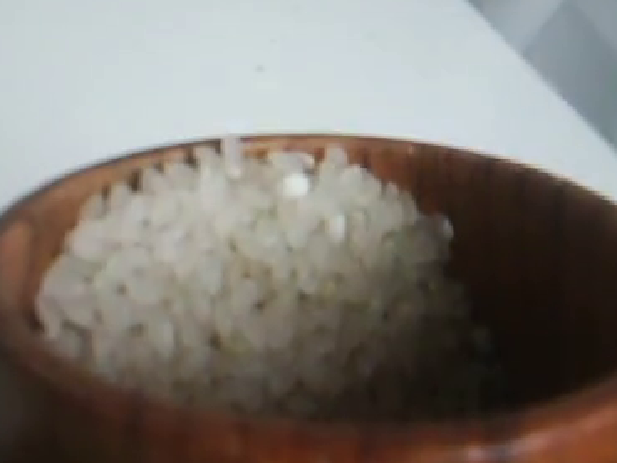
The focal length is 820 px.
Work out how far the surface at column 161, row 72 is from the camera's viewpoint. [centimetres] 34.6cm
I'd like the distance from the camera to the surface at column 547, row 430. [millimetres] 62mm
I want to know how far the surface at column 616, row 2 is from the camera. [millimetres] 579mm
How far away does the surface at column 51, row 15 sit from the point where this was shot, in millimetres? 344mm
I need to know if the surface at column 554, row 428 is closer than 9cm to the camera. yes
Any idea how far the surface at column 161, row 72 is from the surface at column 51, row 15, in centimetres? 5.0cm
